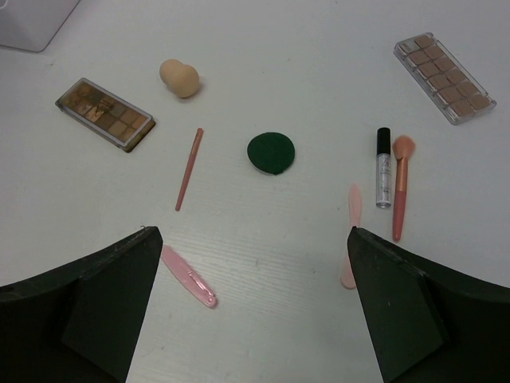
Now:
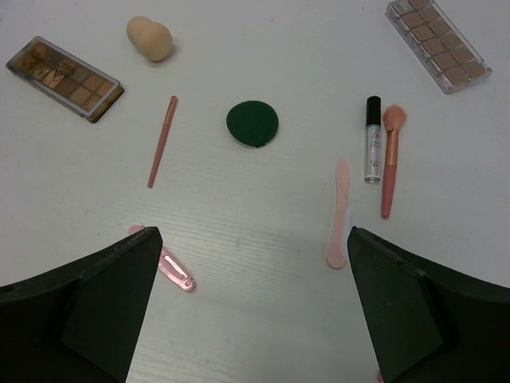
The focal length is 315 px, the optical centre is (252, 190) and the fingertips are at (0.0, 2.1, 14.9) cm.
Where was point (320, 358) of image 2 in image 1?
[335, 373]
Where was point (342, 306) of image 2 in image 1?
[356, 324]
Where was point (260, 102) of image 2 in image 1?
[278, 133]
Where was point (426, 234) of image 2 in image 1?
[437, 257]
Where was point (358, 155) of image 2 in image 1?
[369, 182]
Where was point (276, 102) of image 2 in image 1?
[293, 133]
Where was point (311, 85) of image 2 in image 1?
[325, 118]
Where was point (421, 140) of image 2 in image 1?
[430, 167]
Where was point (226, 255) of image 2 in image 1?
[246, 274]
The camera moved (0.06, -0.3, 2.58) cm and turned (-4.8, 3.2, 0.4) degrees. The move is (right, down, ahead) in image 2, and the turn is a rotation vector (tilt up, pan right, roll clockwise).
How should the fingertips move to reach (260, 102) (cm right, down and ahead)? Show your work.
In image 1: (278, 133)
Lens distortion: small
With the camera's turn undone = (278, 133) rotated by (4.8, -3.2, -0.4) degrees = (260, 105)
Shift in y = 105 - 102 = 3 px, too small to triangulate
Depth by eye: about 32.1 cm
Right of the camera = (x - centre x) * depth / focal length = (260 - 252) * 32.1 / 315 = 0.8 cm
Down from the camera = (y - centre y) * depth / focal length = (102 - 190) * 32.1 / 315 = -9.0 cm
Offset = (right, down, depth) - fingertips = (0.8, -9.0, 32.1) - (0.0, 2.1, 14.9) = (0.8, -11.1, 17.2) cm
Between the fingers? no
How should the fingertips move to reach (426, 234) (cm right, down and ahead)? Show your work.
In image 1: (437, 257)
Lens distortion: small
With the camera's turn undone = (437, 257) rotated by (4.8, -3.2, -0.4) degrees = (412, 227)
Shift in x = 412 - 426 = -14 px
Pixels from centre = 412 - 252 = 160 px
Depth = (focal length * move right - pixels from centre * move ahead) / shift = (315 * 0.06 - 160 * 2.58) / (-14) = (18.9 - 412.8) / (-14) = -393.9 / (-14) = 28.1 cm
Right of the camera: about 15.7 cm
Down from the camera: about 4.0 cm
Offset = (right, down, depth) - fingertips = (15.7, 4.0, 28.1) - (0.0, 2.1, 14.9) = (15.7, 1.9, 13.2) cm
Between the fingers? no
